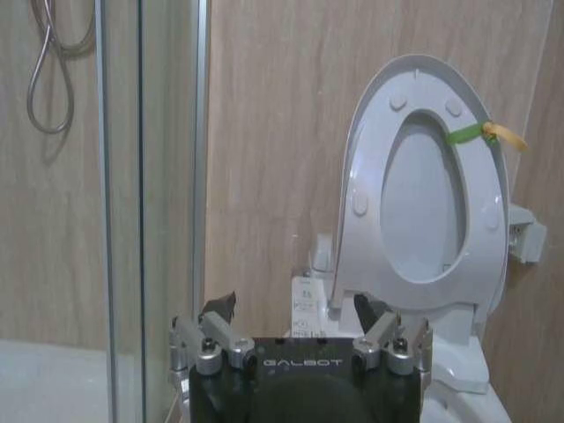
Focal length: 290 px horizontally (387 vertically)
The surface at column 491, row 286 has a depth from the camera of 0.66 meters.
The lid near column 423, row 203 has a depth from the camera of 0.72 meters.
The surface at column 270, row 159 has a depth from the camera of 0.99 meters.
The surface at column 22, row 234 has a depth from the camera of 1.00 meters.
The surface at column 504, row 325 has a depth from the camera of 1.02 meters.
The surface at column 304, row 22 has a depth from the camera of 0.91 meters.
